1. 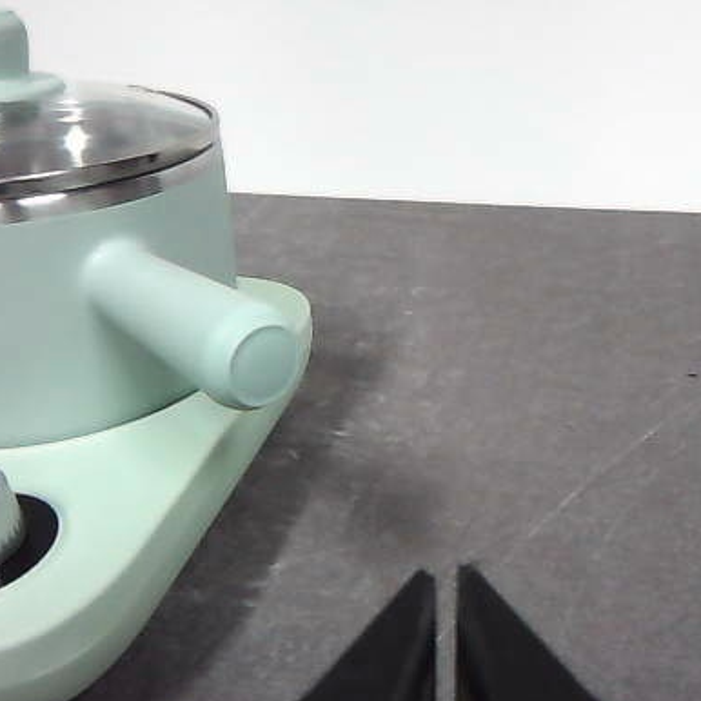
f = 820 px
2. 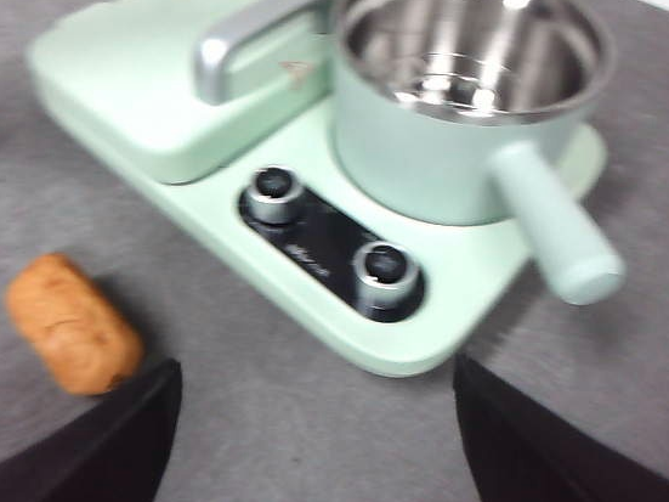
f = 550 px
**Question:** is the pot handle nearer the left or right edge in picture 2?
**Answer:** right

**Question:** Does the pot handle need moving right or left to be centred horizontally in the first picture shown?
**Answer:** right

